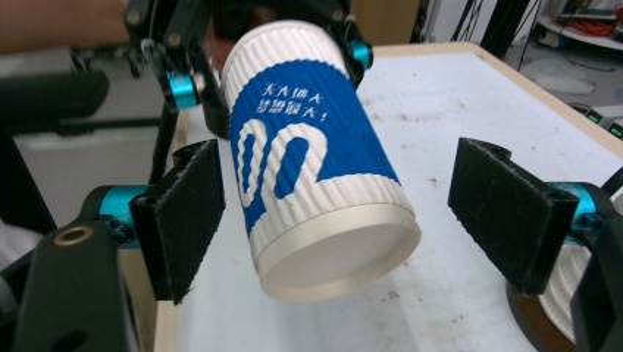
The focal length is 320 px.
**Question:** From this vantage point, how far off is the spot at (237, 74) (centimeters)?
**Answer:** Roughly 12.7 cm from the viewpoint.

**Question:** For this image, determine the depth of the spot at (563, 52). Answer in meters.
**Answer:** Its depth is about 2.290 m.

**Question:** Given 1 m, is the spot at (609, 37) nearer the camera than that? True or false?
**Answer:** false

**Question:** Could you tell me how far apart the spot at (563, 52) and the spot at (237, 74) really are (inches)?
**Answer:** approx 116.9 in

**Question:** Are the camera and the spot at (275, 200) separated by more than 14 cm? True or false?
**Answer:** false

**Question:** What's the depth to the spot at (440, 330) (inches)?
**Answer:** 9.0 in.

